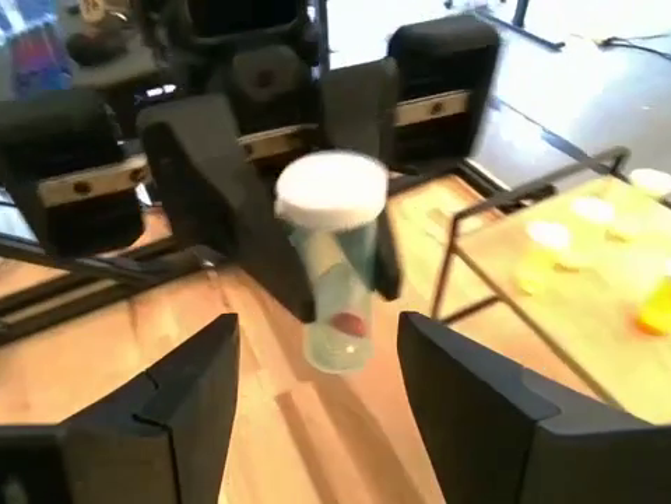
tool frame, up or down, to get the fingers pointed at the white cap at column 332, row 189 Up
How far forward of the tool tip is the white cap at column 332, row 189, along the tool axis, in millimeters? 10mm
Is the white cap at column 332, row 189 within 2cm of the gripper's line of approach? No
